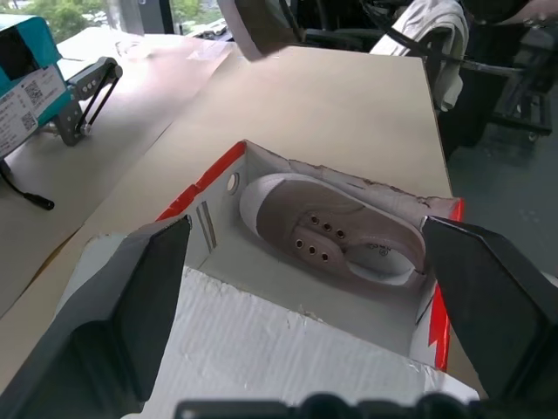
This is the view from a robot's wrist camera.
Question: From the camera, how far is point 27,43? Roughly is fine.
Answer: 32 cm

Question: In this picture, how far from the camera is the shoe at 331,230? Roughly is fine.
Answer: 28 cm

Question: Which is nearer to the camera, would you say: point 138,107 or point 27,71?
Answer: point 27,71

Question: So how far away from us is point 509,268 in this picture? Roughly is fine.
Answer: 7 cm

